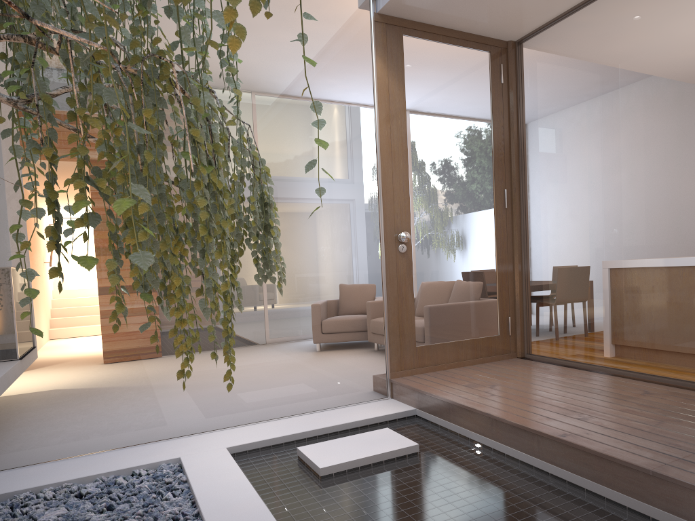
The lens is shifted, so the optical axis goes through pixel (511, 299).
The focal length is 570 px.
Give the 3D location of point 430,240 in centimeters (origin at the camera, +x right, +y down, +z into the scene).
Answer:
(-56, -42, 409)

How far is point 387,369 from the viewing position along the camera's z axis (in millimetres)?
3929

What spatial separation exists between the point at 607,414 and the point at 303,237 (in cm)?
218

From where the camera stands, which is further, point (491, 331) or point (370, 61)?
point (491, 331)

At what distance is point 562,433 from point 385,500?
80cm

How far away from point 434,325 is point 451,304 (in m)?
0.20

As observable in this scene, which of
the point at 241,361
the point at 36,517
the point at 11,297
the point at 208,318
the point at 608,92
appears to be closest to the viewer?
the point at 208,318

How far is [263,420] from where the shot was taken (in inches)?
137

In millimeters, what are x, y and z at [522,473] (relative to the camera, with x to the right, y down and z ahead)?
(78, 785, 2563)

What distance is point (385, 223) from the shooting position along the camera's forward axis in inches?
153

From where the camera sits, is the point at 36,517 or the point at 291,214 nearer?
the point at 36,517

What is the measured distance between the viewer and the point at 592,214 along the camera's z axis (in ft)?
12.6

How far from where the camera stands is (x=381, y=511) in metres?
2.24

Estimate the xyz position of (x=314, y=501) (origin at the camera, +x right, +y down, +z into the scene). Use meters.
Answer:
(-0.79, 0.84, 2.37)

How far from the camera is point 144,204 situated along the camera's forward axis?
1013 mm

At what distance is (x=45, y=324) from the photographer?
287cm

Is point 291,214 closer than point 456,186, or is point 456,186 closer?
point 291,214

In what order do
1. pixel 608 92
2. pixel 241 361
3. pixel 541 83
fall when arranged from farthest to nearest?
pixel 541 83
pixel 608 92
pixel 241 361

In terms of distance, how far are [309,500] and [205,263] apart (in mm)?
1571

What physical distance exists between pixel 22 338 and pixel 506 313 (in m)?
2.91

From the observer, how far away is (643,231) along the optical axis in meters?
3.48

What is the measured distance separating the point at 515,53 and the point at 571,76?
72 centimetres

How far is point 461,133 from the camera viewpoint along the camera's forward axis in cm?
421
